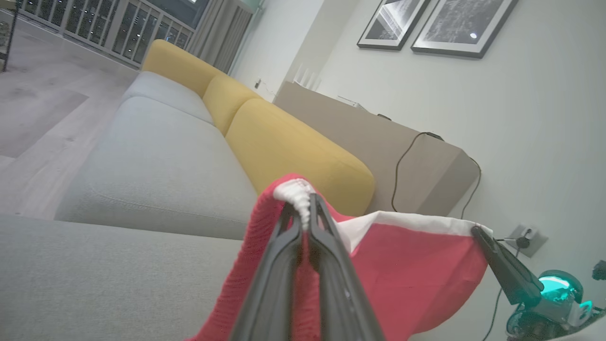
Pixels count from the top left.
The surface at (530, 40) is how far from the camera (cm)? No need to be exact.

Close to 89 cm.

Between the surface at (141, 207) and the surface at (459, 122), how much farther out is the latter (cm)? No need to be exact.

by 45 cm

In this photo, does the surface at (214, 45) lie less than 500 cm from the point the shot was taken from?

yes

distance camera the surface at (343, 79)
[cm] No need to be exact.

It's 170 cm away.

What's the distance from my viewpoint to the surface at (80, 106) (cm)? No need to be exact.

I'd say 149 cm.

